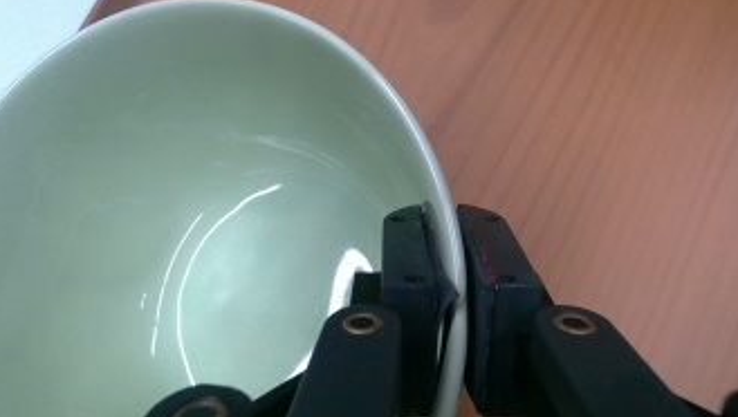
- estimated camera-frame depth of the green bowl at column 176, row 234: 6.5 in
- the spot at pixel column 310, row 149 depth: 5.8 in
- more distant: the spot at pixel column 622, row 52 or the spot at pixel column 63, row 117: the spot at pixel column 622, row 52
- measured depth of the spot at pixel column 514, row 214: 6.0 in
